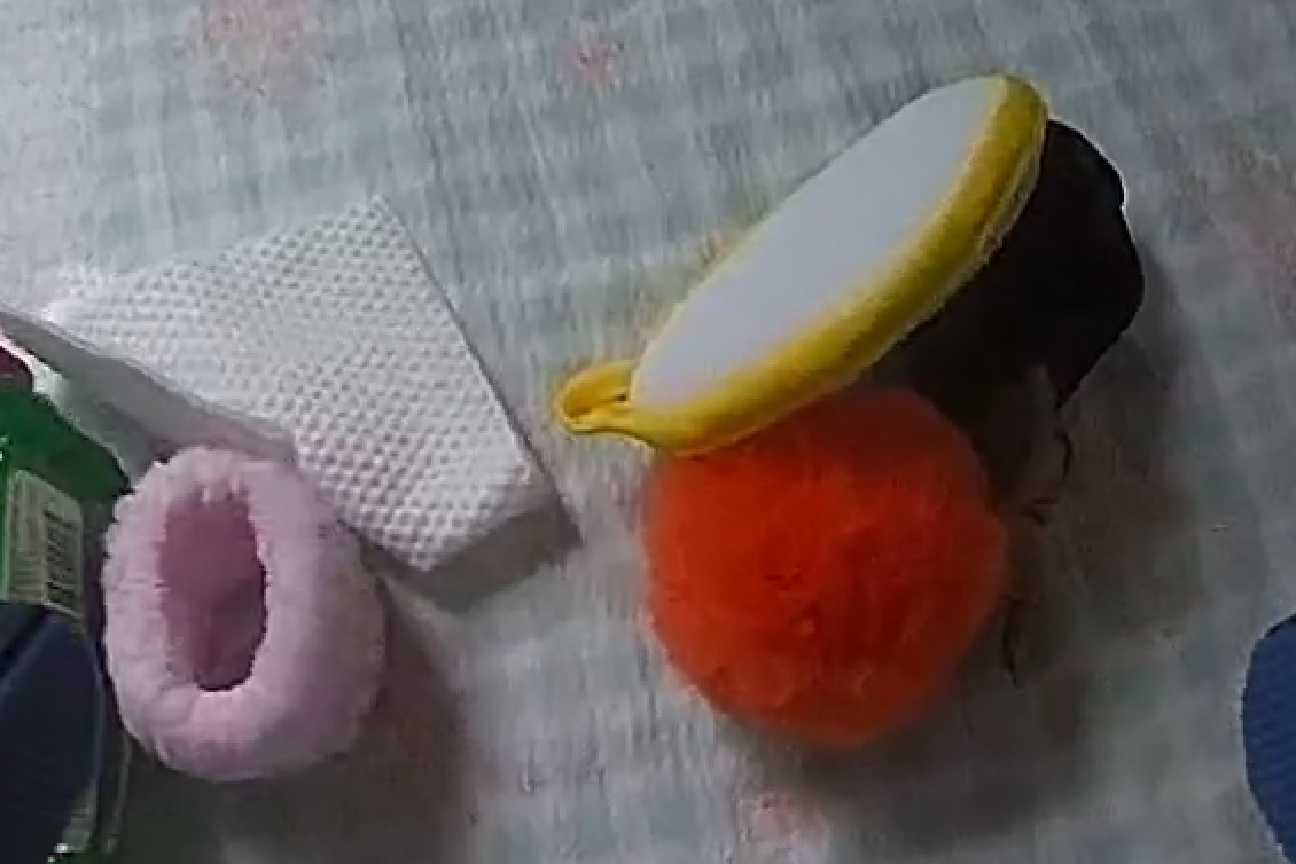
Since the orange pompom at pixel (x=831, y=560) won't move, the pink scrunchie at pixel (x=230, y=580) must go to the right in the image to meet it.
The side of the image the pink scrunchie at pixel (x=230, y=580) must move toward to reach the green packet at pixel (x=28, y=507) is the left.
